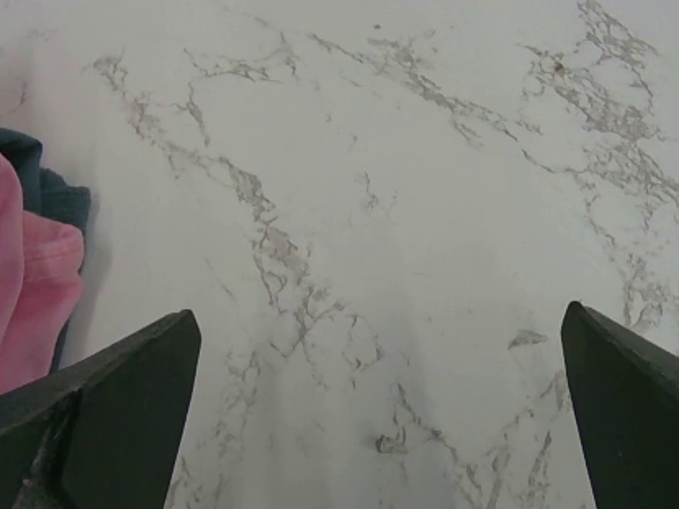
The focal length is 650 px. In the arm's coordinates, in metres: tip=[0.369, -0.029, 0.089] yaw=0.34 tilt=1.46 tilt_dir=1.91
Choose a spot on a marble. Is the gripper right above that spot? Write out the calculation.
Marble: at (385, 105)
Spot straight below the gripper: (378, 428)
Error right in the image ≈ 0.002 m
Error up in the image ≈ 0.143 m
Image right, in the arm's axes = (cos(yaw), sin(yaw)) = (cos(0.34), sin(0.34)) = (0.943, 0.333)
Image up, in the arm's axes = (-sin(yaw), cos(yaw)) = (-0.333, 0.943)
Move = error right · image right + error up · image up = 0.002 · (0.943, 0.333) + 0.143 · (-0.333, 0.943) = (-0.046, 0.136) m
Target = tip + move = (0.369, -0.029) + (-0.046, 0.136) = (0.323, 0.107) m
Distance to move = √((-0.046)² + 0.136²) = 0.144 m
Lined up (within 0.02 m)? 0.144 ≥ 0.02, so no
